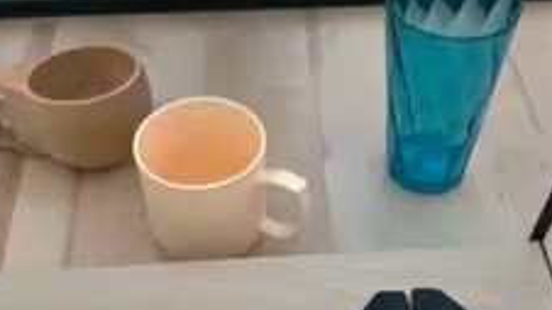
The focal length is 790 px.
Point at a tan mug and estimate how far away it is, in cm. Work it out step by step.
Location: (62, 108)
Opposite edges: (41, 62), (62, 163)
Size in pixels = √((62 - 41)² + (163 - 62)²) = 103 px
Actual size ≈ 7.8 cm
Distance = focal length · actual size / size in pixels = 790 · 7.8 / 103 = 59.8 cm
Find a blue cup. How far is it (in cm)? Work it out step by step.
Location: (453, 8)
Opposite edges: (389, 79), (497, 79)
Size in pixels = 497 - 389 = 108 px
Actual size ≈ 7.2 cm
Distance = focal length · actual size / size in pixels = 790 · 7.2 / 108 = 52.7 cm
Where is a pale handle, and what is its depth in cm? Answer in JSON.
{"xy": [279, 230], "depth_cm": 54.7}
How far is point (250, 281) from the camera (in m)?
0.49
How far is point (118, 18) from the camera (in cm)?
75.1
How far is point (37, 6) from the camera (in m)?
0.74
